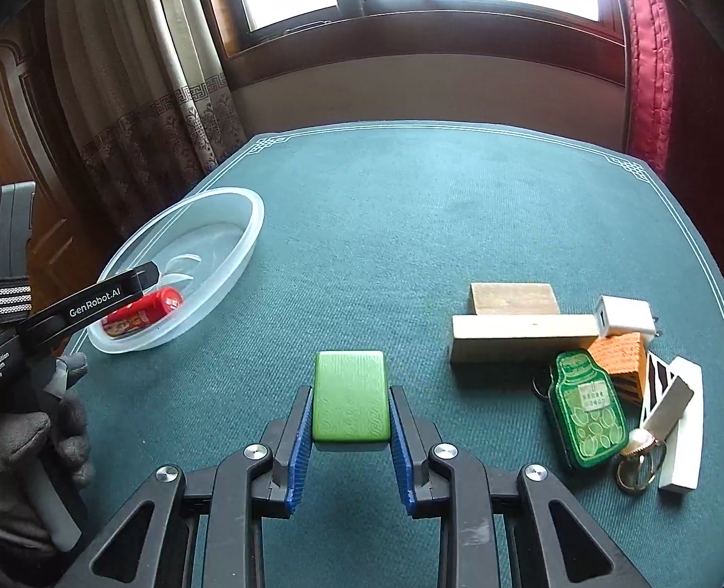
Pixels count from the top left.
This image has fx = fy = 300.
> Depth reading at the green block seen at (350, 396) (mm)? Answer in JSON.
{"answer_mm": 108}
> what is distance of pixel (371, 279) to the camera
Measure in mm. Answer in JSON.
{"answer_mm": 225}
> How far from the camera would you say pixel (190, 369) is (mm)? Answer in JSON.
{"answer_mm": 196}
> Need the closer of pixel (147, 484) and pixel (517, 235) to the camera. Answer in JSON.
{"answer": "pixel (147, 484)"}
